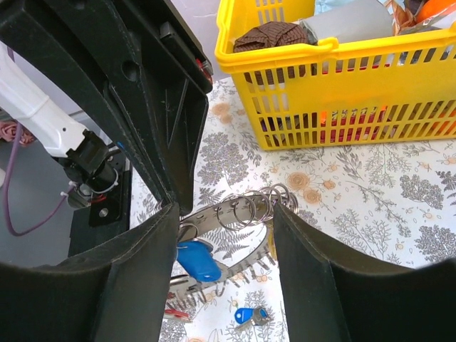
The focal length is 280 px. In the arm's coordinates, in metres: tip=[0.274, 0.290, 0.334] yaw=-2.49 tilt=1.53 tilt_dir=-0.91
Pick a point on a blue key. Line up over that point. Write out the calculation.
Blue key: at (195, 259)
Where the gripper would land: (274, 322)
Error right in the image ~ -0.026 m
Error up in the image ~ -0.011 m, after correcting for the viewing angle (in raw pixels, the point is above the landing spot)
Image right, in the arm's axes = (cos(yaw), sin(yaw)) = (cos(-2.49), sin(-2.49)) = (-0.795, -0.606)
Image up, in the arm's axes = (-sin(yaw), cos(yaw)) = (0.606, -0.795)
Move = error right * image right + error up * image up = -0.026 * (-0.795, -0.606) + (-0.011) * (0.606, -0.795) = (0.014, 0.025) m
Target = tip + move = (0.274, 0.290) + (0.014, 0.025) = (0.288, 0.315) m
Length of the move = sqrt(0.014**2 + 0.025**2) = 0.029 m
Lined up before moving (within 0.02 m)? 0.029 >= 0.02, so no
